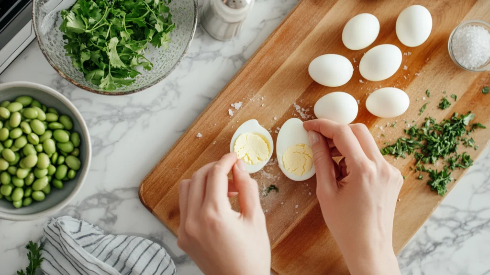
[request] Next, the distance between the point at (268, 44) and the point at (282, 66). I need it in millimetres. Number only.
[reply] 27
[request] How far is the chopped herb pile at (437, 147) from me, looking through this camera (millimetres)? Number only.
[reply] 557
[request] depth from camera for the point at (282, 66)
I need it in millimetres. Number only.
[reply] 553
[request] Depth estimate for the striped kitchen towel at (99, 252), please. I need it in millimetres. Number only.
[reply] 530
